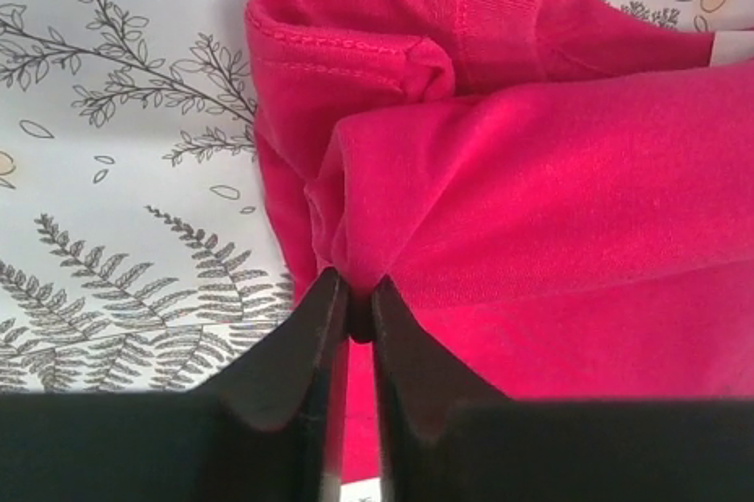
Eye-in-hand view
Operator: Would you agree or disagree that, from the camera's view, the small white tag at 736,44 is not on the gripper's left?
Robot: Agree
Operator: Would pulling the small white tag at 736,44 to the left bring it closer to the centre of the photo?
Robot: Yes
Operator: Suppose a half-photo thumbnail must include the part of the red cloth at 610,215. Which half, right or left, should it show?
Robot: Right
